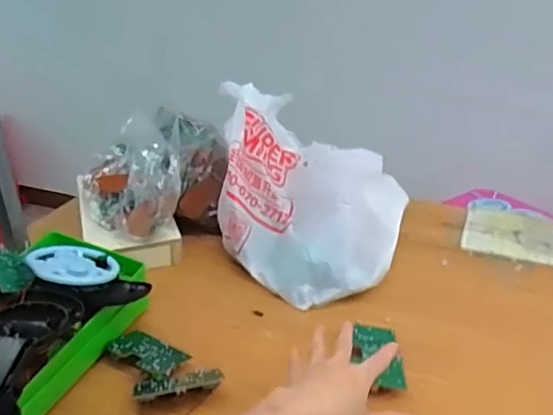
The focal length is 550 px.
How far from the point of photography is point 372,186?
0.79 meters

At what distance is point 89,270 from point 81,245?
0.09 meters

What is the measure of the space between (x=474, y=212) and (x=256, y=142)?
15.23 inches

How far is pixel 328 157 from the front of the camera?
32.35 inches

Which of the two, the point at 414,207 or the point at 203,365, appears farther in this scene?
the point at 414,207

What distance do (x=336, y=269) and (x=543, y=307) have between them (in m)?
0.29

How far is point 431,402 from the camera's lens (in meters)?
0.77

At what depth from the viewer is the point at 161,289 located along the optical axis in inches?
28.99

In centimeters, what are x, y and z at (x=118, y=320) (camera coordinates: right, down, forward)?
(-18.4, 13.1, 63.3)

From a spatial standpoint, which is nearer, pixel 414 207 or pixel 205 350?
pixel 205 350

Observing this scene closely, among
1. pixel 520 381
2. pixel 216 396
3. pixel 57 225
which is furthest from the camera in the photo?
pixel 57 225

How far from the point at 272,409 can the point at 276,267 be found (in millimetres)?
354

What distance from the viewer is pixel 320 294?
70.7 cm

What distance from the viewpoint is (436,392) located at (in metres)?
0.77

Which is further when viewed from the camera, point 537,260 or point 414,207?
point 414,207

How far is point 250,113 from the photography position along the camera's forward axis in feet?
2.57

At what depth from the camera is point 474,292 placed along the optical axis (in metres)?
0.79

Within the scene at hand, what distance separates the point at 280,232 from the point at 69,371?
340mm

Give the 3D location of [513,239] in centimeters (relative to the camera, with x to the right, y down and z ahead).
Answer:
(35.0, 4.7, 84.5)

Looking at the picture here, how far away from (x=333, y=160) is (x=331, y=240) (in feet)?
0.47

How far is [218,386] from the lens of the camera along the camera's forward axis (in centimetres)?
56.5

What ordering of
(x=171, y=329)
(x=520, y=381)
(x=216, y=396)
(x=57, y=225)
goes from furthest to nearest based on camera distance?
(x=57, y=225) > (x=520, y=381) > (x=171, y=329) > (x=216, y=396)

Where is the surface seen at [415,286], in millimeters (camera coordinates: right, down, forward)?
(195, 111, 796)
